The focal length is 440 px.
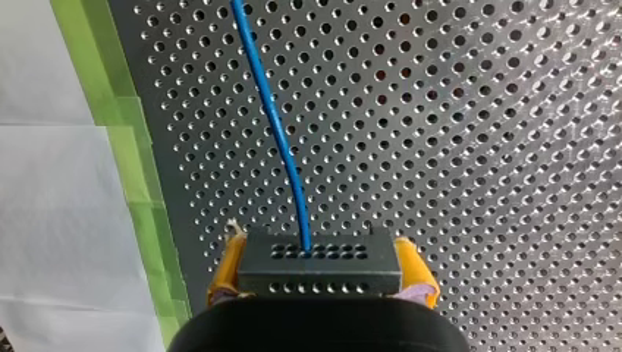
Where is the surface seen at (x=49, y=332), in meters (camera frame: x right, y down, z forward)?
(-0.349, 0.190, 0.586)

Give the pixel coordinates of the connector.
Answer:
(320,270)

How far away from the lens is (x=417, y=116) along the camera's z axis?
1.207 feet

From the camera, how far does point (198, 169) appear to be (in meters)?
0.42

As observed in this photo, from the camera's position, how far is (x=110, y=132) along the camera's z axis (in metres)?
0.41

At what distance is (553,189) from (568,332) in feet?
0.55

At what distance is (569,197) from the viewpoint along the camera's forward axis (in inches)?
15.05

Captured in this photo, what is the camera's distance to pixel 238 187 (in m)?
0.42

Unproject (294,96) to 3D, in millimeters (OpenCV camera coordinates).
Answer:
(-16, -79, 376)

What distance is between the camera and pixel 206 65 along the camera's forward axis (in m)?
0.37

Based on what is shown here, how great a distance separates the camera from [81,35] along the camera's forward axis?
375 millimetres

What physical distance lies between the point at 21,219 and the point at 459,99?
1.566 feet

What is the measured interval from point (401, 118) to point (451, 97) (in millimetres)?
42

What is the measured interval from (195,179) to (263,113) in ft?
0.32

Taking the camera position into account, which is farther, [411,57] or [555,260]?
[555,260]

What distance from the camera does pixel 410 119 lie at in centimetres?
37.4

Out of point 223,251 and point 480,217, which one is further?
point 223,251

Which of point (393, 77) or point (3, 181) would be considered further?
point (3, 181)

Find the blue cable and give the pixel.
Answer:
(272, 121)
